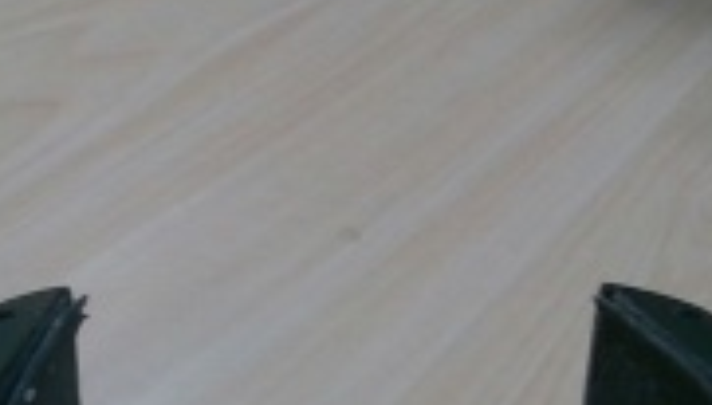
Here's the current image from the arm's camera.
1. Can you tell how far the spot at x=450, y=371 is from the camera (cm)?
23.5
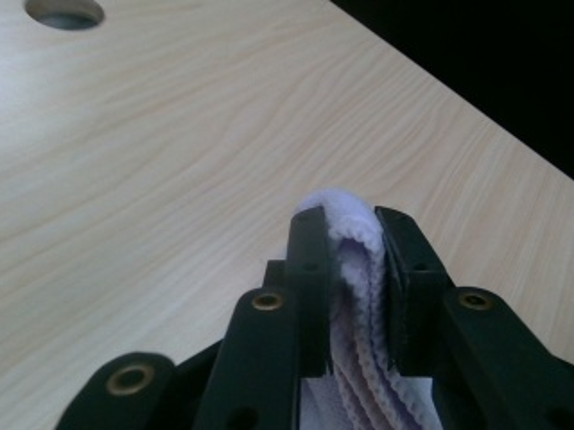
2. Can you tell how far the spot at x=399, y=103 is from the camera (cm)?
35.5
